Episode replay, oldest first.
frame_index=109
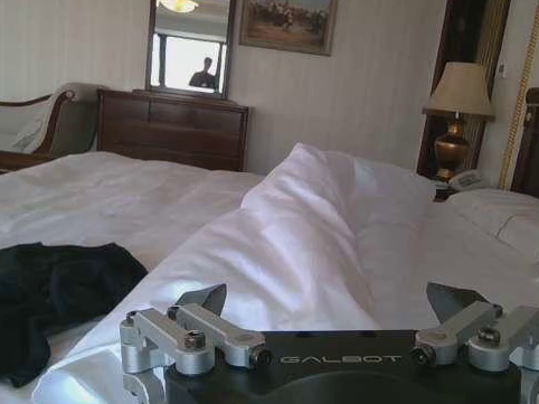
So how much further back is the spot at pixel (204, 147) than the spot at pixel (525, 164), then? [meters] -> Approximately 1.37 m.
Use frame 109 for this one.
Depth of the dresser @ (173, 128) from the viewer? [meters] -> Approximately 3.44 m.
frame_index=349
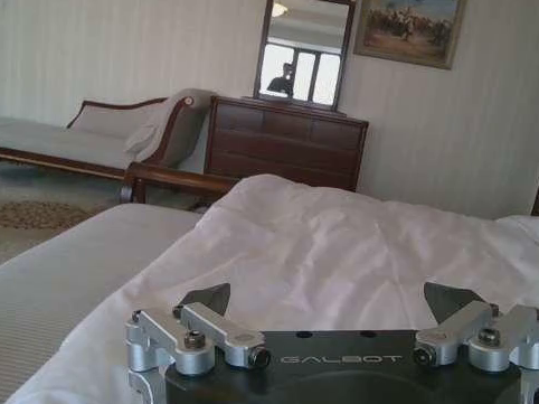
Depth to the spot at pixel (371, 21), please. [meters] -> Approximately 3.36 m.
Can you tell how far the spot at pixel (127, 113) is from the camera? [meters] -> Approximately 3.62 m.
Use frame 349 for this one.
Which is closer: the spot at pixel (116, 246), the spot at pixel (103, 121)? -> The spot at pixel (116, 246).
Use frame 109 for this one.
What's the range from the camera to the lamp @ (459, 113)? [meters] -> Approximately 2.46 m.
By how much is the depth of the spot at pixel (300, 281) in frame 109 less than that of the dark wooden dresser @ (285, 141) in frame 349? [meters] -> 2.80 m.
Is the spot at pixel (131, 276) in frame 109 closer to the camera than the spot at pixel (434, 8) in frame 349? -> Yes.
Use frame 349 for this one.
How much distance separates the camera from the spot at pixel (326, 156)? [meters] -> Approximately 3.18 m.
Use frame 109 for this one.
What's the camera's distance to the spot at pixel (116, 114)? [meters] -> Approximately 3.44 m.
